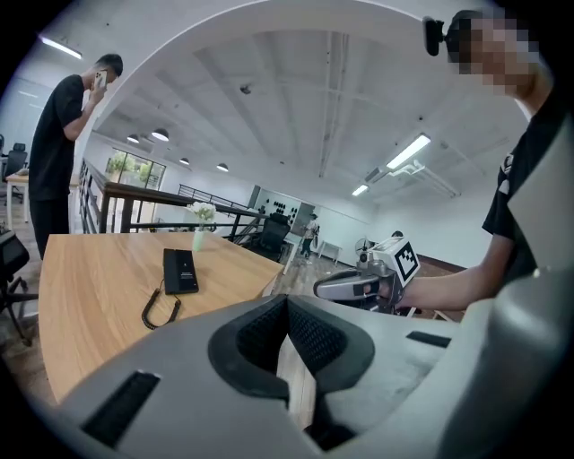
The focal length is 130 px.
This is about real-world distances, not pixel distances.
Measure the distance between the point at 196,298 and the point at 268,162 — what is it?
19.895ft

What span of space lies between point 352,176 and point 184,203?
504.8 cm

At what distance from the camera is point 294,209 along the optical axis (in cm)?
577.0

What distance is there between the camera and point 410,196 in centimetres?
317.1

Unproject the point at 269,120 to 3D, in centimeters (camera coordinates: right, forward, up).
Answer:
(-44.0, 305.9, 294.7)

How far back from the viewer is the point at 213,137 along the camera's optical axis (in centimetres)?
428.2

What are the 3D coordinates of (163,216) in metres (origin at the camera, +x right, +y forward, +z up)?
(-5.613, 4.967, 0.602)

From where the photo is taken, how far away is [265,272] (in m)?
0.832

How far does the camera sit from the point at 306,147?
3847 millimetres

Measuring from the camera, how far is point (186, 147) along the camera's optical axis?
204.40 inches

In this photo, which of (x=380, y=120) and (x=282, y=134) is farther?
(x=282, y=134)

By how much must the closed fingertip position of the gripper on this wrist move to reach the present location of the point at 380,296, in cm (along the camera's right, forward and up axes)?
(16.2, 8.9, -6.7)

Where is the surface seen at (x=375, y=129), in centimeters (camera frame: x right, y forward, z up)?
(181.5, 207.6, 203.5)

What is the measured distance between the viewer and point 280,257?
7.929ft

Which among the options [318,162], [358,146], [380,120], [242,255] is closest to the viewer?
[242,255]

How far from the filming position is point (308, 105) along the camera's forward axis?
2.208 m

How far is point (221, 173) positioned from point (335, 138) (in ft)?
16.619

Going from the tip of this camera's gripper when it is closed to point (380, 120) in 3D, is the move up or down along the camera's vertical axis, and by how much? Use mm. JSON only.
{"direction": "up", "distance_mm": 2091}

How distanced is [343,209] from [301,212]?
1.756 m

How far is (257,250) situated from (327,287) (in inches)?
85.86

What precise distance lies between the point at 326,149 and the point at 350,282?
410.9 cm

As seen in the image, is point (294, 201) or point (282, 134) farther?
point (294, 201)

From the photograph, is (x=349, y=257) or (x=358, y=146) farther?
(x=349, y=257)

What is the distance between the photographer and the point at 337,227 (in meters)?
5.461

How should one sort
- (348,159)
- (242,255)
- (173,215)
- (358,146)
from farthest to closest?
(173,215) → (348,159) → (358,146) → (242,255)

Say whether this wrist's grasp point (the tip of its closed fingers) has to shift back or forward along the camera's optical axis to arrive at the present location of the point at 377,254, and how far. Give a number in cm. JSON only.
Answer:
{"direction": "forward", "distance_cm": 12.4}

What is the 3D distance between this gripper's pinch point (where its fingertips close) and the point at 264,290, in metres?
0.665
